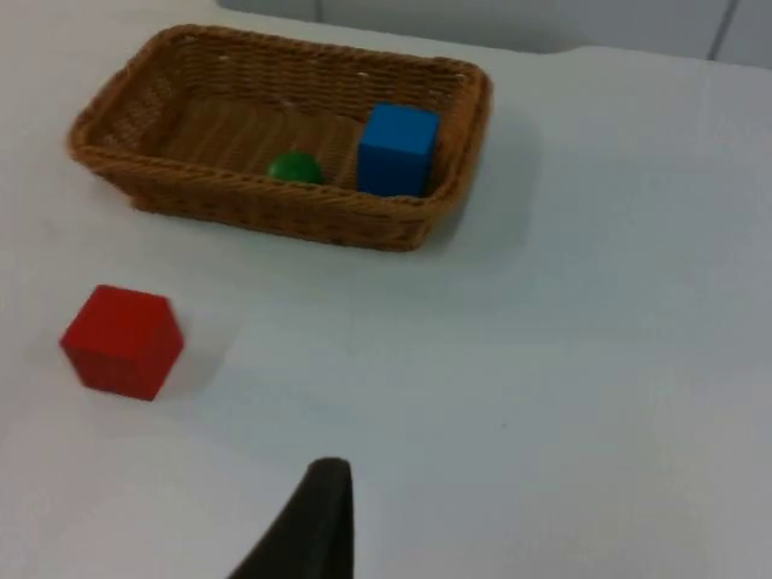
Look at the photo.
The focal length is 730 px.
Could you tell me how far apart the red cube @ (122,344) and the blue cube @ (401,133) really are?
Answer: approximately 9.5 inches
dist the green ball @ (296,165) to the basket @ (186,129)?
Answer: approximately 5.7 inches
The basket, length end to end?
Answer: approximately 11.5 inches
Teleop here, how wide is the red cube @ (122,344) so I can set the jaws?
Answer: approximately 2.7 inches
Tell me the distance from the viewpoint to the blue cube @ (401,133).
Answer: approximately 20.7 inches
